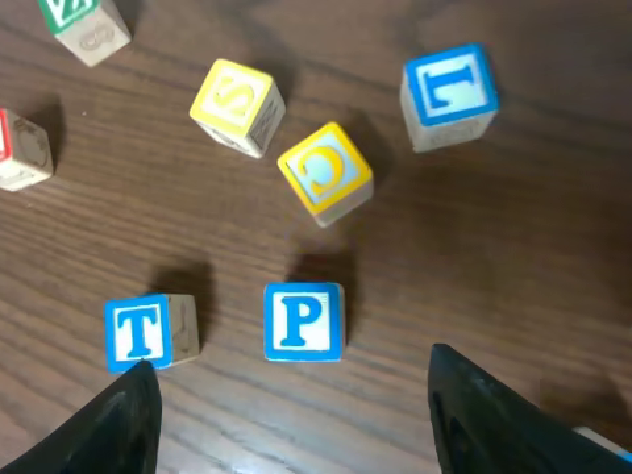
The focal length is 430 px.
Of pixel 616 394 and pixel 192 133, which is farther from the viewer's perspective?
pixel 192 133

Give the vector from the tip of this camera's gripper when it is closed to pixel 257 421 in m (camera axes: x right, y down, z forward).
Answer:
(-0.019, 0.050, 0.097)

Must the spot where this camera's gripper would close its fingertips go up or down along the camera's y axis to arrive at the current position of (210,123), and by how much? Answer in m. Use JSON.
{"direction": "up", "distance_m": 0.085}

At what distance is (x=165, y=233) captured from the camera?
0.212 metres

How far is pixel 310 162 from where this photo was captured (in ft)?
0.579

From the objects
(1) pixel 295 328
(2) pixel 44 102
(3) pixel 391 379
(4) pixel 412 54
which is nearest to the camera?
(1) pixel 295 328

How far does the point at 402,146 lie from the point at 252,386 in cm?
13.1

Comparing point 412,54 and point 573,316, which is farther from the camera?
point 412,54

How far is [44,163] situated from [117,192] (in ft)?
0.148

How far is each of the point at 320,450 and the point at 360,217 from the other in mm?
105

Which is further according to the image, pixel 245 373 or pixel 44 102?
pixel 44 102

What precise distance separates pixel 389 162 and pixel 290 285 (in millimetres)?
77

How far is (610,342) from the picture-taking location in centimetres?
18.1

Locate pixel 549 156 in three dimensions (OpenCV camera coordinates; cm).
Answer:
(10.2, -3.5, 19.5)

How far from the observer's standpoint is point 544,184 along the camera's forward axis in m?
0.193

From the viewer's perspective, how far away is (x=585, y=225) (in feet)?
0.619

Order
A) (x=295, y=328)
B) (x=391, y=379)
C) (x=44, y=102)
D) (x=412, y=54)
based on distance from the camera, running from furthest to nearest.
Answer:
1. (x=44, y=102)
2. (x=412, y=54)
3. (x=391, y=379)
4. (x=295, y=328)

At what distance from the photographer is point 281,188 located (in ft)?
0.681

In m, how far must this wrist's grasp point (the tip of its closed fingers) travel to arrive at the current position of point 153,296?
0.101

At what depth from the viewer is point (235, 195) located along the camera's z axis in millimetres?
210

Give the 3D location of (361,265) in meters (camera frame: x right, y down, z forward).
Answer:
(0.020, 0.013, 0.197)

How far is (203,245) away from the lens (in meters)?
0.208

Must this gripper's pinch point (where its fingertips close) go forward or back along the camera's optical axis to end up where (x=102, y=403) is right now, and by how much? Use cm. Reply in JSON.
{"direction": "back", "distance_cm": 2.3}

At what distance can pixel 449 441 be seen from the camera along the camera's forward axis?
0.088 metres

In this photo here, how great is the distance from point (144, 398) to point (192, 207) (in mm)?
138

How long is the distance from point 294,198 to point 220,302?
0.061 m

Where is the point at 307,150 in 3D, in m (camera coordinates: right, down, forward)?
(-0.004, -0.036, 0.177)
